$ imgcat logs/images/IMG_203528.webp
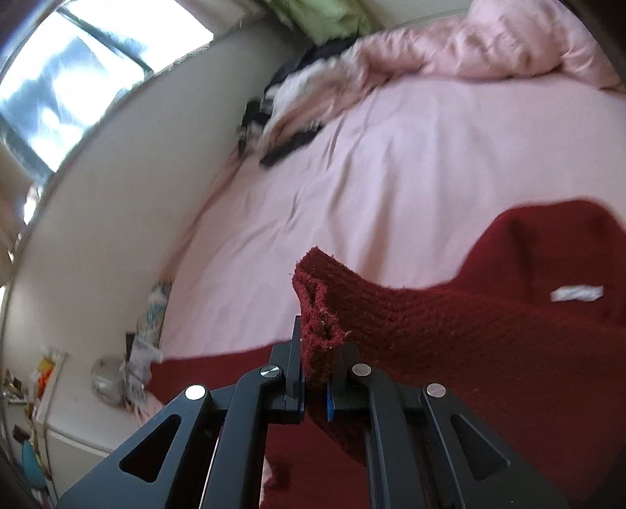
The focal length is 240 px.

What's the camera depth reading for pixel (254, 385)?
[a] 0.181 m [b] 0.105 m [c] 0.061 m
c
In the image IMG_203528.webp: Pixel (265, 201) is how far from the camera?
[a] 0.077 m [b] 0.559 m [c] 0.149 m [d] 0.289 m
b
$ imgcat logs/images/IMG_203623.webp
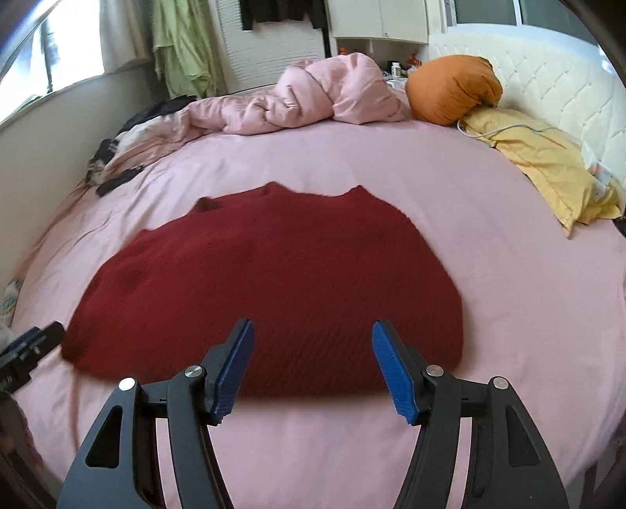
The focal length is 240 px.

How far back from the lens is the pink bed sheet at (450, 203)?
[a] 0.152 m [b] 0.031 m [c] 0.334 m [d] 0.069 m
c
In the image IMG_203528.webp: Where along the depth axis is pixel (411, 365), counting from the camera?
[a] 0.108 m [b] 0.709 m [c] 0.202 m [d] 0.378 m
a
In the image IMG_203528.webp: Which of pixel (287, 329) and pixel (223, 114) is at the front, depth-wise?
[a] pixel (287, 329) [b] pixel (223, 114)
a
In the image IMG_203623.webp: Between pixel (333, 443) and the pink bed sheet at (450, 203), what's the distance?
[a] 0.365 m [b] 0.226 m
a
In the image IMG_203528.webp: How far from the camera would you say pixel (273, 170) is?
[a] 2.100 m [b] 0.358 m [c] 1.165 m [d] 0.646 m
d
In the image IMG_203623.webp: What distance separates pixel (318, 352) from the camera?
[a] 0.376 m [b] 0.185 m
b
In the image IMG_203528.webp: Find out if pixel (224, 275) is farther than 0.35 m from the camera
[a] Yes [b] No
a
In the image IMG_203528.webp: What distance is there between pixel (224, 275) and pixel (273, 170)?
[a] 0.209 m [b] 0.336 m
b
